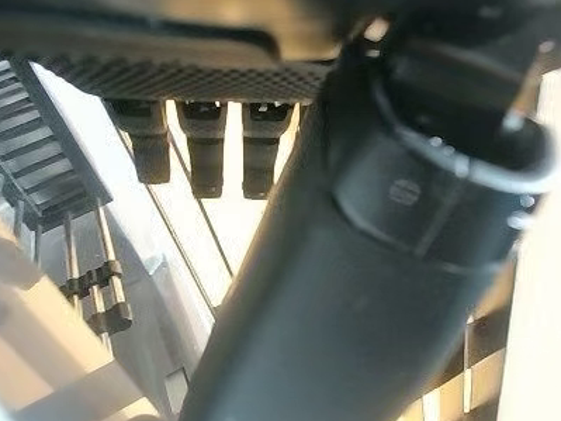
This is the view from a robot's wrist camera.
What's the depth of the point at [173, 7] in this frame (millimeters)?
Maybe 57 mm.
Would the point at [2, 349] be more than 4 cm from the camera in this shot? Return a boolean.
True
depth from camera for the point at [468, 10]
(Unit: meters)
It's roughly 0.055 m from the lens.
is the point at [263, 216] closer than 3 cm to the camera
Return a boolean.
False
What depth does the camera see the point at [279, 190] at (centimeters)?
About 6.3 cm from the camera.
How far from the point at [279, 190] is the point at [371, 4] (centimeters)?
Around 2.7 cm.
